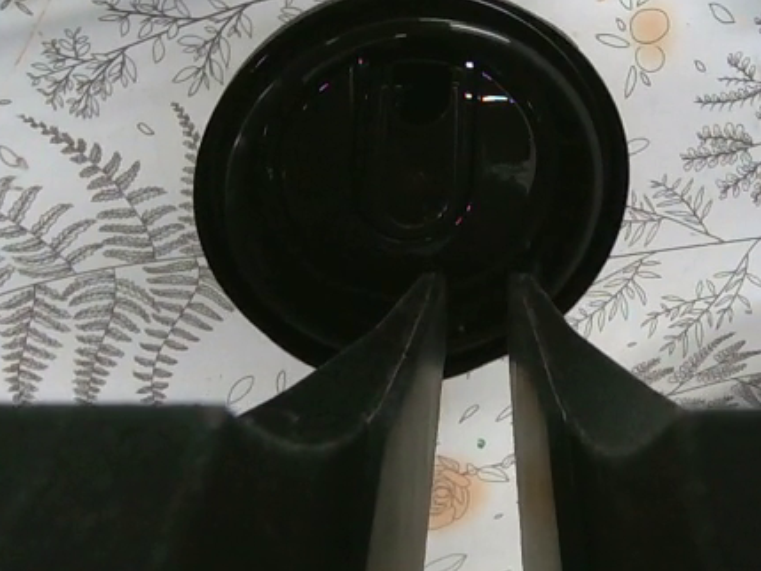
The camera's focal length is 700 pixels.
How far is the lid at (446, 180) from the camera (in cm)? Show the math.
True span: about 8.8 cm
Endpoints: (197, 161), (625, 194)
Span in pixels = sqrt((625 - 197)^2 + (194 - 161)^2) = 429 px
Distance = focal length * true span / span in pixels = 700 * 8.8 / 429 = 14.4 cm
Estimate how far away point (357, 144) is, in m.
0.146
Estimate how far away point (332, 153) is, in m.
0.145
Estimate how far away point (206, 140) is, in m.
0.134
